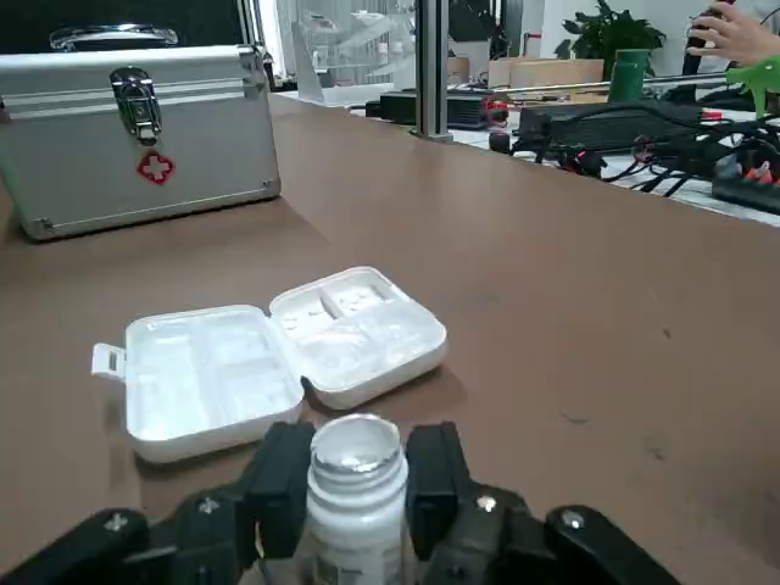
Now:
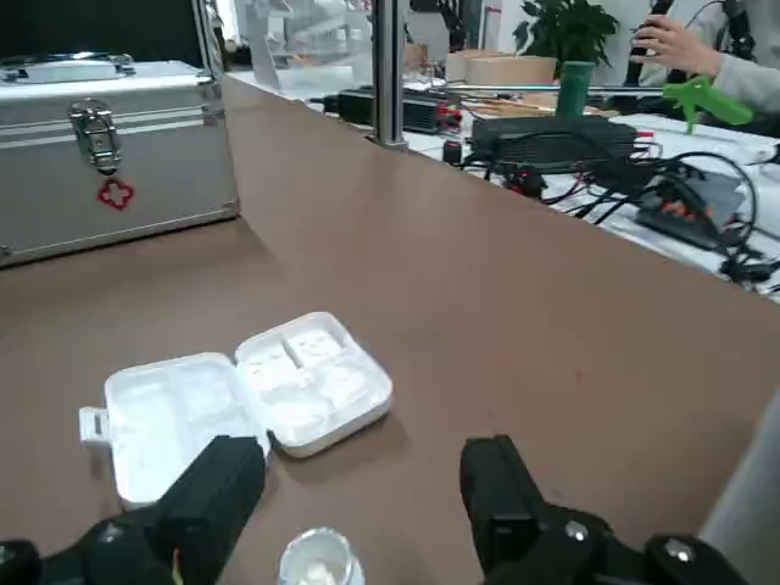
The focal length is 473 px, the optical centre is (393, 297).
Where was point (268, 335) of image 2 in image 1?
[307, 290]
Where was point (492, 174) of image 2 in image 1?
[544, 160]
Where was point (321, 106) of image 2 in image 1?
[363, 111]
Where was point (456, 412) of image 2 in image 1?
[522, 368]
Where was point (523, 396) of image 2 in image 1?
[602, 353]
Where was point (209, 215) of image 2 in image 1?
[249, 193]
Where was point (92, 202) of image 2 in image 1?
[131, 176]
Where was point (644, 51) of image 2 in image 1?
[702, 43]
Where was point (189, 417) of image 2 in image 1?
[215, 364]
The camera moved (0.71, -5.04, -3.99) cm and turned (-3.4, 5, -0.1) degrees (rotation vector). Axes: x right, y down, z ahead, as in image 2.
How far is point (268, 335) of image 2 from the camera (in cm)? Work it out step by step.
Match in image 1: (307, 290)
Lens distortion: small
Without the rotation = (307, 290) rotated by (3.4, -5, 0.1) degrees = (263, 261)
Parallax in y = 261 - 335 = -74 px
Pixels from centre = 261 - 297 = -36 px
Depth = (focal length * move down - pixels from centre * move ahead) / parallax = (473 * (-5.04) - (-36) * (-3.99)) / (-74) = (-2383.92 - 143.64) / (-74) = -2527.56 / (-74) = 34.2 cm
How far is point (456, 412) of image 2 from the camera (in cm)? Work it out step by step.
Match in image 1: (522, 368)
Lens distortion: small
Without the rotation = (522, 368) rotated by (3.4, -5, 0.1) degrees = (478, 339)
Parallax in y = 339 - 412 = -73 px
Pixels from centre = 339 - 297 = 42 px
Depth = (focal length * move down - pixels from centre * move ahead) / parallax = (473 * (-5.04) - 42 * (-3.99)) / (-73) = (-2383.92 - (-167.58)) / (-73) = -2216.34 / (-73) = 30.4 cm
